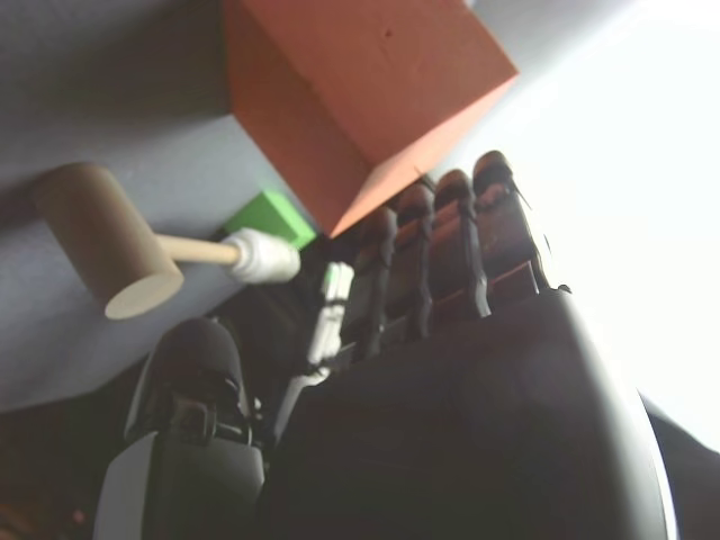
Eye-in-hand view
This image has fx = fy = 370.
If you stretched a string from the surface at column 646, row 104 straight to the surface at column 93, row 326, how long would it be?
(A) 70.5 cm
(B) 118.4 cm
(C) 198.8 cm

A

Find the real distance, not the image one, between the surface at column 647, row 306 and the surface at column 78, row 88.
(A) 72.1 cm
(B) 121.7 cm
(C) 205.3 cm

A

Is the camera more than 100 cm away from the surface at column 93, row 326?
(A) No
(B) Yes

A

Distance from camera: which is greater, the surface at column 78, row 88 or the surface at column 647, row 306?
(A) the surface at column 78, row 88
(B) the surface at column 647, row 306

B

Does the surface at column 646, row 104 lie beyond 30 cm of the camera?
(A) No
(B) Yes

B

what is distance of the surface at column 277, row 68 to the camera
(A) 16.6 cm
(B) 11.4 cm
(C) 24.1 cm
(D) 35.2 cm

A

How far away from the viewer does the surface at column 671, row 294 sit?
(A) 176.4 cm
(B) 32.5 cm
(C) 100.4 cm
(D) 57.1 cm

D

